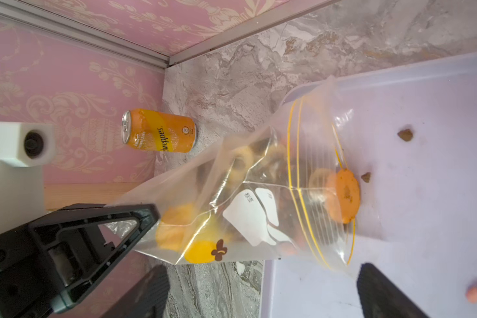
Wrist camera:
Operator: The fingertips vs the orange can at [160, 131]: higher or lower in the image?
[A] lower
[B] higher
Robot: [A]
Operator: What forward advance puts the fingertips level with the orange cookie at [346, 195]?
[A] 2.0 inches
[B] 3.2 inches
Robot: [B]
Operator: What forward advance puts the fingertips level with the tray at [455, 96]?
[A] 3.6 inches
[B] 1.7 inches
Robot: [A]
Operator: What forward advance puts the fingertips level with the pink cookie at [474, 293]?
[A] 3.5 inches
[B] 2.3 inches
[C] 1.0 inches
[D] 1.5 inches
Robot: [C]
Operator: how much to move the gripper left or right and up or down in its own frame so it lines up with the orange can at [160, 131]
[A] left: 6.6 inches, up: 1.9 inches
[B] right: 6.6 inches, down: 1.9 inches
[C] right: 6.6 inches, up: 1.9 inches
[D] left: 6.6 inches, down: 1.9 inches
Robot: [D]
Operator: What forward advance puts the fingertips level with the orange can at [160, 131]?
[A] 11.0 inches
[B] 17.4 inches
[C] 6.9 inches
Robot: [A]
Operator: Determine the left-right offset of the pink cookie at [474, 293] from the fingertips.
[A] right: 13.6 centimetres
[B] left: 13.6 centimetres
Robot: [A]
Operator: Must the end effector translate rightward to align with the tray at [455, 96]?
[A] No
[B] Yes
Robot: [B]
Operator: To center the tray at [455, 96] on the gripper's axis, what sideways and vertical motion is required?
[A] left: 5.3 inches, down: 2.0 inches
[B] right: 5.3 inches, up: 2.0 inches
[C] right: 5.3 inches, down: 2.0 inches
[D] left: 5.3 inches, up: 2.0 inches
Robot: [B]
